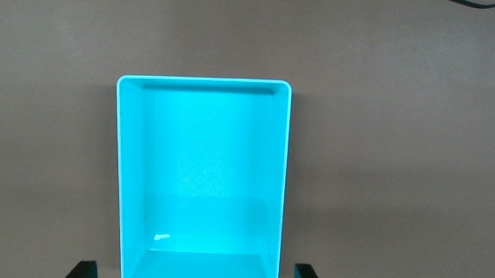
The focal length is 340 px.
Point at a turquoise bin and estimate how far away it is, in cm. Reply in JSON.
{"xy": [204, 141], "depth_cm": 57.1}
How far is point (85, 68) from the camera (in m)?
0.56
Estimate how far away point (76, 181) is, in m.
0.59
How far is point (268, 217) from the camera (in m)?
0.58
